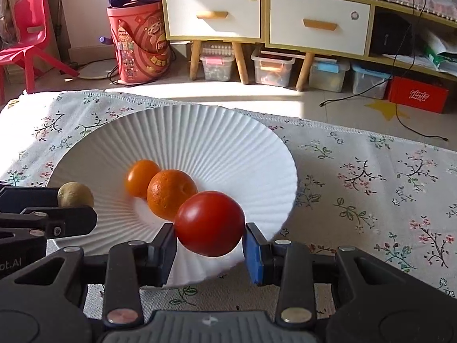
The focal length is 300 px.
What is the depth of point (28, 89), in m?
1.081
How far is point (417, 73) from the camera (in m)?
0.918
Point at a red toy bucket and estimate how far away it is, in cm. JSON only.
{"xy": [139, 37], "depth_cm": 110.9}
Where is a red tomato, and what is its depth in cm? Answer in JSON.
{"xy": [210, 221], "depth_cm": 12.7}
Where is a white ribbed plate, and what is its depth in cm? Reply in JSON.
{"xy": [223, 148], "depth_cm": 27.9}
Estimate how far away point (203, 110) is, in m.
0.306
